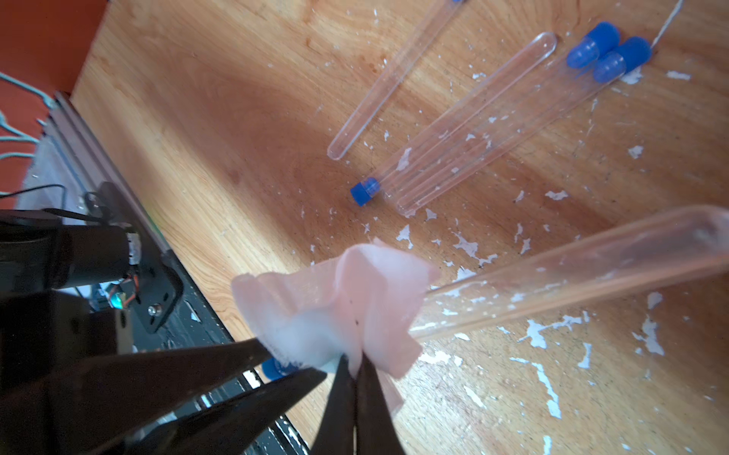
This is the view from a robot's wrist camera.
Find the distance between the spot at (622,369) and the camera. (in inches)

Somewhere near 5.9in.

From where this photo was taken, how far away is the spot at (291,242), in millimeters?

Its depth is about 239mm.

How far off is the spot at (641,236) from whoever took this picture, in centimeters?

It's 14.8cm away.

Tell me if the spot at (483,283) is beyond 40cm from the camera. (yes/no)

no

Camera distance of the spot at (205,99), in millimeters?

Roughly 289mm.

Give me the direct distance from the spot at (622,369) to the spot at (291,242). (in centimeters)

Approximately 24.3cm.

